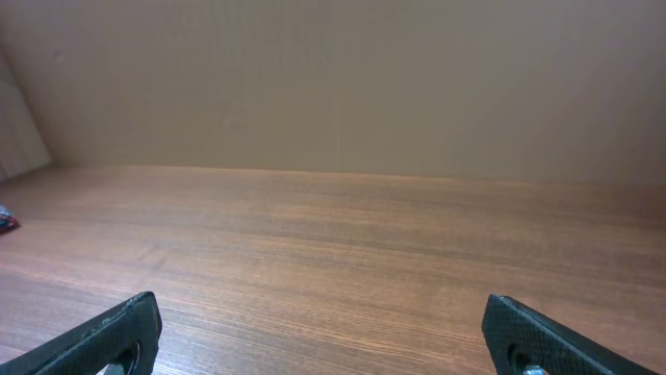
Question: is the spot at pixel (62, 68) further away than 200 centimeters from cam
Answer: nope

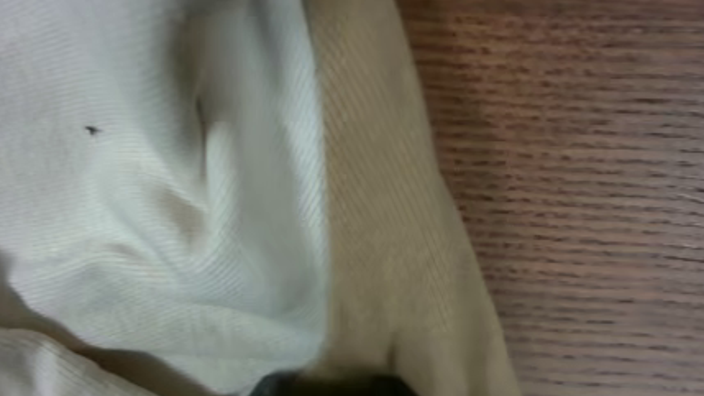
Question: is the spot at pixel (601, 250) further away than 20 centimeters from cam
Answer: nope

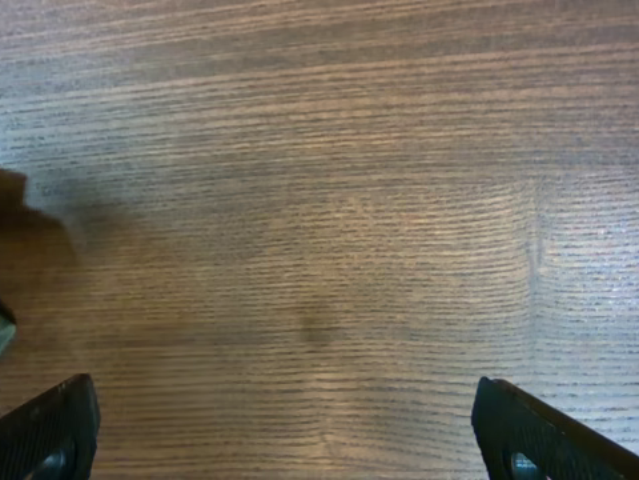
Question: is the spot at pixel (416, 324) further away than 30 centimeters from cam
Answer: nope

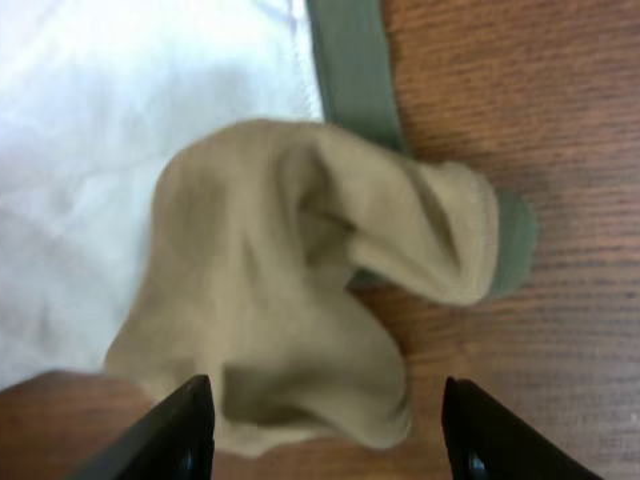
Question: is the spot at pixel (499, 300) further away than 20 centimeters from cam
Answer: nope

